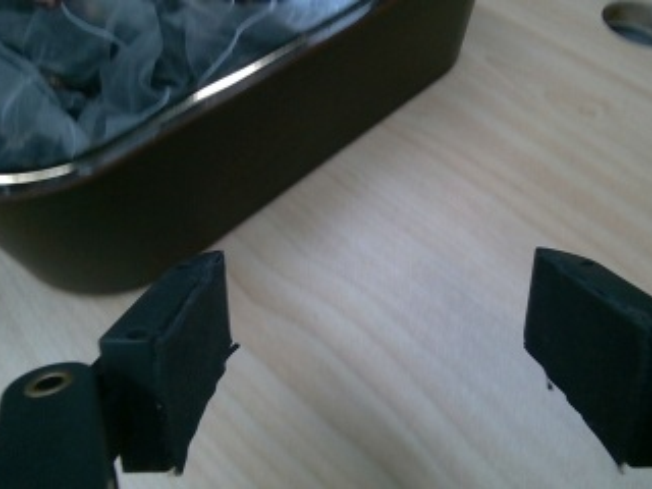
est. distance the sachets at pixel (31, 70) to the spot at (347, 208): 0.124 m
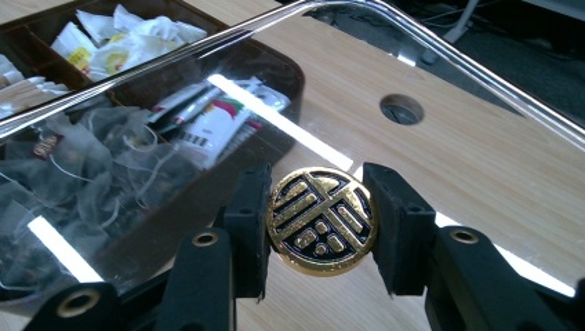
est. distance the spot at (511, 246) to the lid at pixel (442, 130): 0.127 m
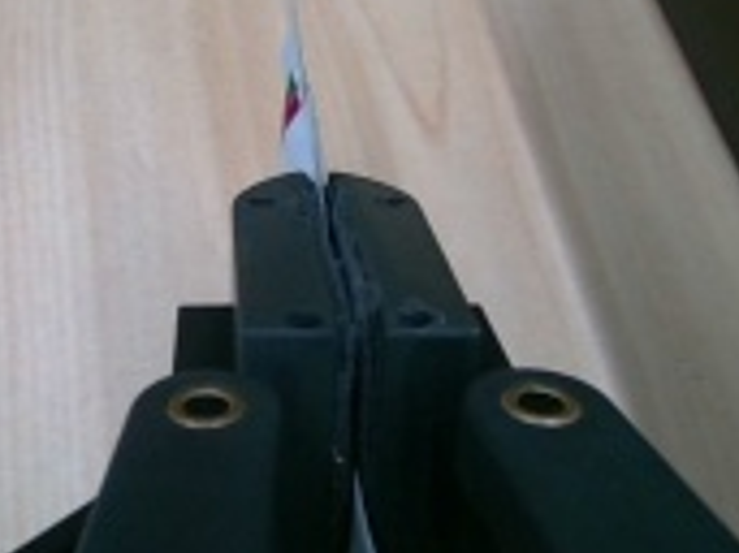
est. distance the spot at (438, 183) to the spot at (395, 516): 0.100 m
